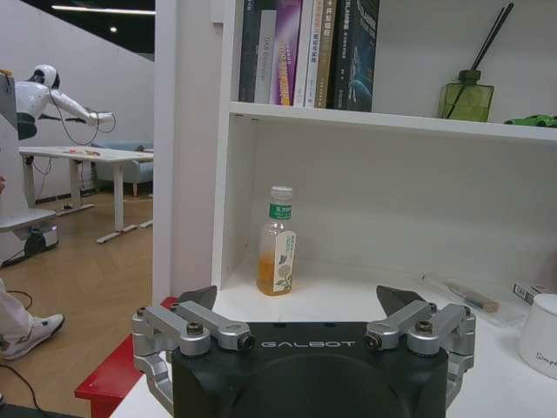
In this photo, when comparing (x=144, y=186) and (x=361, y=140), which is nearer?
(x=361, y=140)

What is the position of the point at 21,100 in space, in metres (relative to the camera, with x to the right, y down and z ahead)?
(-1.985, -0.869, 2.600)

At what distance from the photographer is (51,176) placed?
424.8 cm

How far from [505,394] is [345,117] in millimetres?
439

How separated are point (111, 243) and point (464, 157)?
3035mm

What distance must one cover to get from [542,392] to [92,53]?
5.760m

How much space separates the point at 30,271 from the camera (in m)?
2.375

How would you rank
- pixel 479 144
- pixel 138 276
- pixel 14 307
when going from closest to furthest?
1. pixel 479 144
2. pixel 14 307
3. pixel 138 276

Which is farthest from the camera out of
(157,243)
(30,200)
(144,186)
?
(144,186)

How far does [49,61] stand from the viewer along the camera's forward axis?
13.093ft

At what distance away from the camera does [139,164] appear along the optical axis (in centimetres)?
494.9

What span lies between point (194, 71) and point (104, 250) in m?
2.525

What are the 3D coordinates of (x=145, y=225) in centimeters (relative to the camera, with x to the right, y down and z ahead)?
(-142.8, 12.8, 363.0)

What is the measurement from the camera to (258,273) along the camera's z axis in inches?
29.36

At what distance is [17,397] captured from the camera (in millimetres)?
1308

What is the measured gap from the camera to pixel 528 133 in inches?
20.60

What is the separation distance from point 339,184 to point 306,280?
9.58 inches

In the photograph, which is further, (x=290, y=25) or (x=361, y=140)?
(x=361, y=140)

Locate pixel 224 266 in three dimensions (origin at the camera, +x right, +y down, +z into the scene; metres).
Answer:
(-0.108, 0.101, 0.662)

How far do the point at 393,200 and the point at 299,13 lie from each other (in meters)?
0.448

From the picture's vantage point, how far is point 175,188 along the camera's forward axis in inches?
34.93

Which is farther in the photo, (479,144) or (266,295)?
(479,144)

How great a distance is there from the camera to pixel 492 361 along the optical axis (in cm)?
50.3
